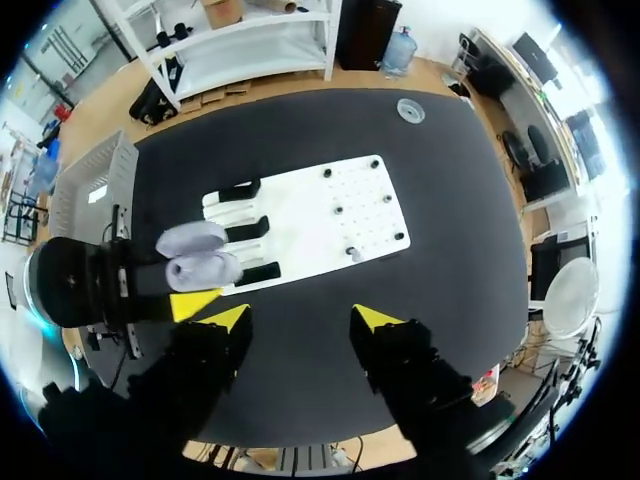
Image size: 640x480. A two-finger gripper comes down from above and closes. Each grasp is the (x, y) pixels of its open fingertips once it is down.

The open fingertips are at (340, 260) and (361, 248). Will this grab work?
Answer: Yes

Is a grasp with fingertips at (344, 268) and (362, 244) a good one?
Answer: Yes

